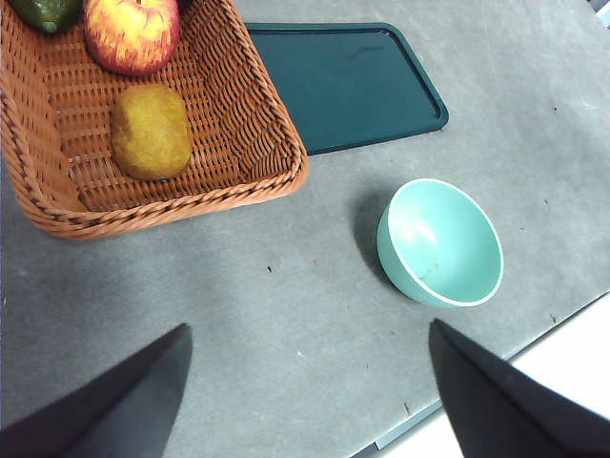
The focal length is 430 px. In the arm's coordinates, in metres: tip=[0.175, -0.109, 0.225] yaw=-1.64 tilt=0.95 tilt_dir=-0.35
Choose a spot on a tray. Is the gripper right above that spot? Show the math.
Tray: at (348, 86)
Spot straight below the gripper: (204, 426)
Gap right in the picture ≈ 0.115 m
Gap up in the picture ≈ 0.354 m
Picture right, in the arm's axes = (cos(yaw), sin(yaw)) = (cos(-1.64), sin(-1.64)) = (-0.069, -0.998)
Picture up, in the arm's axes = (-sin(yaw), cos(yaw)) = (0.998, -0.069)
Move = gap right · picture right + gap up · picture up = 0.115 · (-0.069, -0.998) + 0.354 · (0.998, -0.069) = (0.345, -0.139) m
Goal = tip + move = (0.175, -0.109) + (0.345, -0.139) = (0.520, -0.248) m
Length of the move = √(0.345² + (-0.139)²) = 0.372 m
Lined up (within 0.02 m)? 0.372 ≥ 0.02, so no
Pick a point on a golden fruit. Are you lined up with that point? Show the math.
Golden fruit: at (150, 132)
Spot straight below the gripper: (204, 426)
Gap right in the picture ≈ -0.069 m
Gap up in the picture ≈ 0.177 m
Picture right, in the arm's axes = (cos(yaw), sin(yaw)) = (cos(-1.64), sin(-1.64)) = (-0.069, -0.998)
Picture up, in the arm's axes = (-sin(yaw), cos(yaw)) = (0.998, -0.069)
Move = gap right · picture right + gap up · picture up = -0.069 · (-0.069, -0.998) + 0.177 · (0.998, -0.069) = (0.181, 0.057) m
Goal = tip + move = (0.175, -0.109) + (0.181, 0.057) = (0.356, -0.052) m
Length of the move = √(0.181² + 0.057²) = 0.190 m
Lined up (within 0.02 m)? 0.190 ≥ 0.02, so no
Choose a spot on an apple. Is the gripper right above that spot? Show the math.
Apple: at (131, 32)
Spot straight below the gripper: (204, 426)
Gap right in the picture ≈ -0.097 m
Gap up in the picture ≈ 0.251 m
Picture right, in the arm's axes = (cos(yaw), sin(yaw)) = (cos(-1.64), sin(-1.64)) = (-0.069, -0.998)
Picture up, in the arm's axes = (-sin(yaw), cos(yaw)) = (0.998, -0.069)
Move = gap right · picture right + gap up · picture up = -0.097 · (-0.069, -0.998) + 0.251 · (0.998, -0.069) = (0.257, 0.079) m
Goal = tip + move = (0.175, -0.109) + (0.257, 0.079) = (0.432, -0.030) m
Length of the move = √(0.257² + 0.079²) = 0.269 m
Lined up (within 0.02 m)? 0.269 ≥ 0.02, so no
